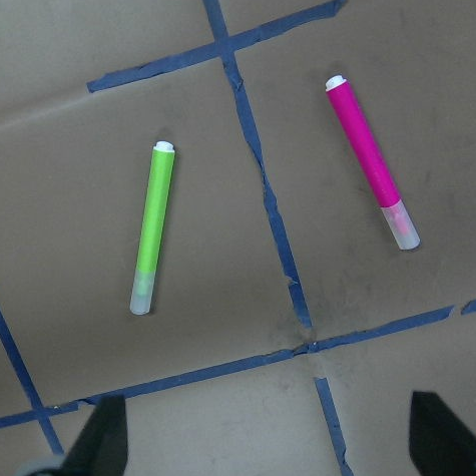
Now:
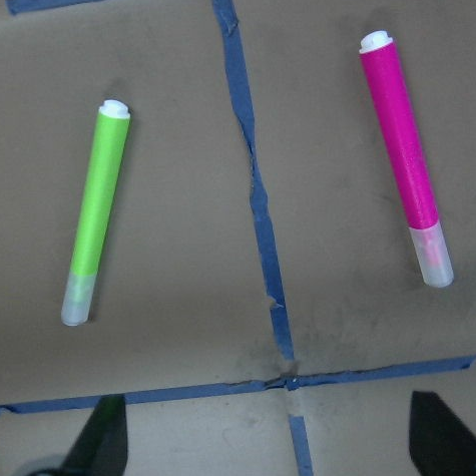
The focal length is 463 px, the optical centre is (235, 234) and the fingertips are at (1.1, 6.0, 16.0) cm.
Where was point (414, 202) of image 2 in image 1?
[381, 187]
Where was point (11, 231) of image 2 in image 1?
[89, 247]
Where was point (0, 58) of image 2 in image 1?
[82, 122]
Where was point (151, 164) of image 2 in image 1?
[191, 184]
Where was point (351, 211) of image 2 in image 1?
[337, 202]
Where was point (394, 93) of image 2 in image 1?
[353, 114]
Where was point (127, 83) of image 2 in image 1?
[171, 129]
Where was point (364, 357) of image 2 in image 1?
[366, 318]
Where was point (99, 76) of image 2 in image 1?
[152, 127]
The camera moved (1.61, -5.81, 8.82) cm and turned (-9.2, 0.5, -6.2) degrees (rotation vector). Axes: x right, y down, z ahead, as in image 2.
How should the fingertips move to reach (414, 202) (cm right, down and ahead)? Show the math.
Same point in image 1: (381, 187)
Lens distortion: small
With the camera's turn undone = (381, 187) rotated by (9.2, -0.5, 6.2) degrees = (389, 127)
Shift in y = 127 − 202 = -75 px
Pixels from centre = 127 − 234 = -107 px
Depth = (focal length × move down − pixels from centre × move ahead) ÷ shift = (463 × (-5.81) − (-107) × 8.82) ÷ (-75) = (-2690.03 − (-943.74)) ÷ (-75) = -1746.29 ÷ (-75) = 23.3 cm
Right of the camera = (x − centre x) × depth ÷ focal length = (414 − 235) × 23.3 ÷ 463 = 9.0 cm
Down from the camera = (y − centre y) × depth ÷ focal length = (202 − 234) × 23.3 ÷ 463 = -1.6 cm
From the fingertips = (right, down, depth) − fingertips = (9.0, -1.6, 23.3) − (1.1, 6.0, 16.0) = (7.9, -7.6, 7.3) cm
Between the fingers? no
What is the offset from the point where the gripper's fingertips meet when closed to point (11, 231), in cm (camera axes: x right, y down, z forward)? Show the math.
Same point in image 1: (89, 247)
Lens distortion: small
With the camera's turn undone = (89, 247) rotated by (9.2, -0.5, 6.2) degrees = (86, 156)
Shift in x = 86 − 11 = 75 px
Pixels from centre = 86 − 235 = -149 px
Depth = (focal length × move right − pixels from centre × move ahead) ÷ shift = (463 × 1.61 − (-149) × 8.82) ÷ 75 = (745.43 − (-1314.18)) ÷ 75 = 2059.61 ÷ 75 = 27.5 cm
Right of the camera = (x − centre x) × depth ÷ focal length = (11 − 235) × 27.5 ÷ 463 = -13.3 cm
Down from the camera = (y − centre y) × depth ÷ focal length = (231 − 234) × 27.5 ÷ 463 = -0.2 cm
From the fingertips = (right, down, depth) − fingertips = (-13.3, -0.2, 27.5) − (1.1, 6.0, 16.0) = (-14.4, -6.2, 11.5) cm
Between the fingers? no
